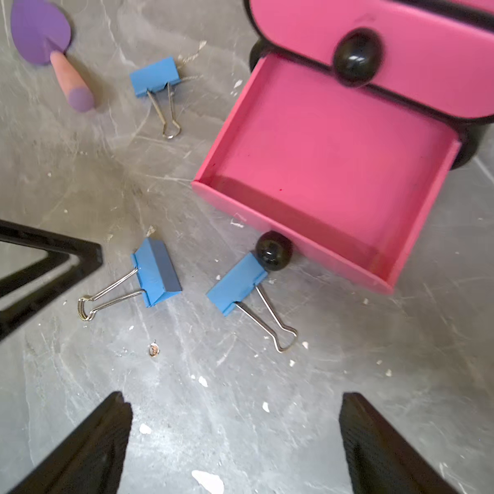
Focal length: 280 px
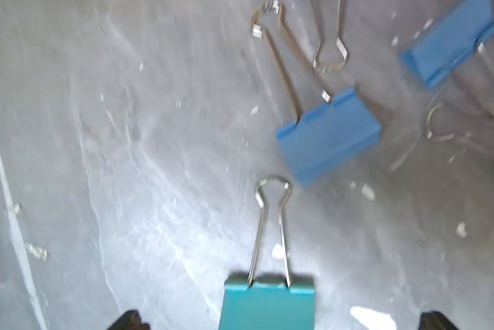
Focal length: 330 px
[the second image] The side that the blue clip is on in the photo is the right.
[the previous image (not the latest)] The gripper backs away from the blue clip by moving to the right.
